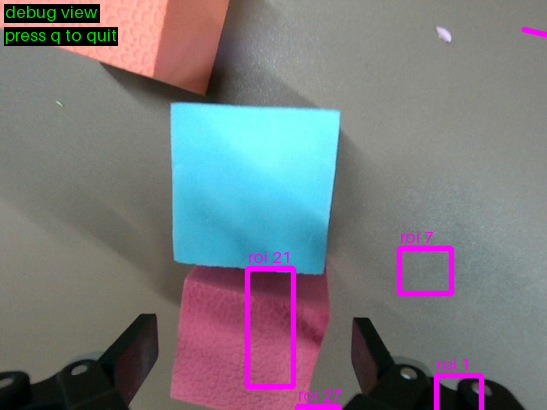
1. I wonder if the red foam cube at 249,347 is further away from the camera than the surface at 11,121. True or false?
False
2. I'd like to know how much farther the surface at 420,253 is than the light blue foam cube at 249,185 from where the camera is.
by 0.062 m
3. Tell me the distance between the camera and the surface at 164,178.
Approximately 0.183 m.
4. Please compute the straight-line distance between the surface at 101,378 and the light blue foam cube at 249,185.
~0.076 m
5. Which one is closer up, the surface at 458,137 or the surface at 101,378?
It's the surface at 101,378.
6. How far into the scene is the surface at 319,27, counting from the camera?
Its depth is about 0.157 m.
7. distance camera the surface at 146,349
I'd say 0.139 m.
